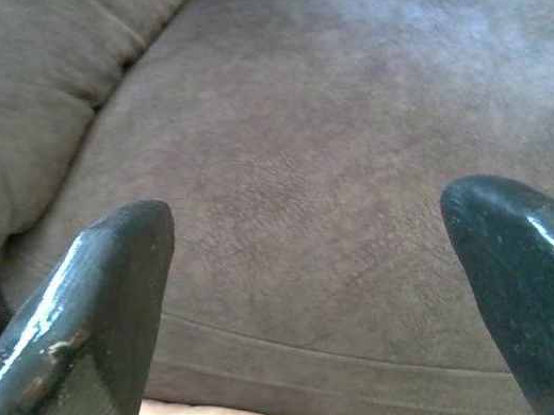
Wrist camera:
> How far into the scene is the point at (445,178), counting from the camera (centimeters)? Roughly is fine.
approx. 26 cm
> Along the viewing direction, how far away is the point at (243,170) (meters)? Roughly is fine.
approx. 0.27 m
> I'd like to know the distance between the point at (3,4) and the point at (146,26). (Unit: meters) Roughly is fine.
approx. 0.14 m
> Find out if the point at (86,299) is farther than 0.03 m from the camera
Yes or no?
yes
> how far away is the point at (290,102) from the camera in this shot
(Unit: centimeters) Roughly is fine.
approx. 29 cm
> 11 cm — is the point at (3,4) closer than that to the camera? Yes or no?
no
